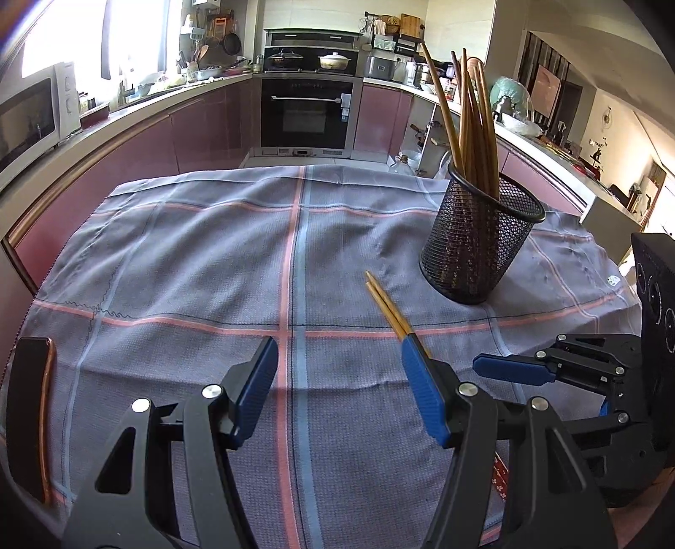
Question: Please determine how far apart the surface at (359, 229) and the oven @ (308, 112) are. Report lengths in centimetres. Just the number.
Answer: 211.7

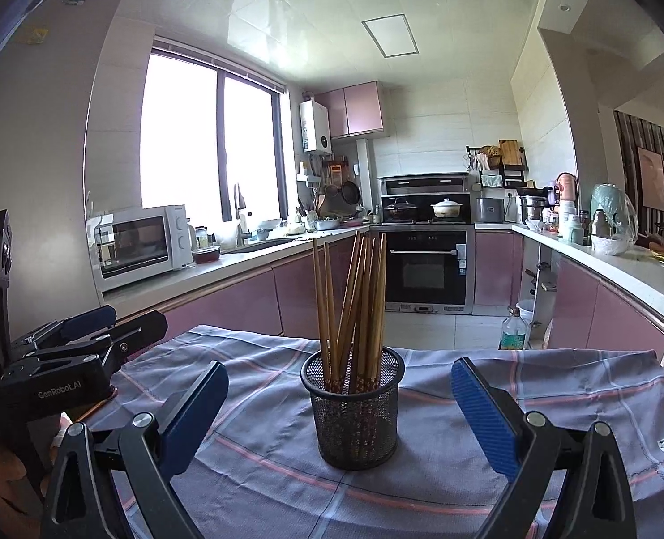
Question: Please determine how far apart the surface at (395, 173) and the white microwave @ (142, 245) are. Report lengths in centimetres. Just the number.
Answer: 249.4

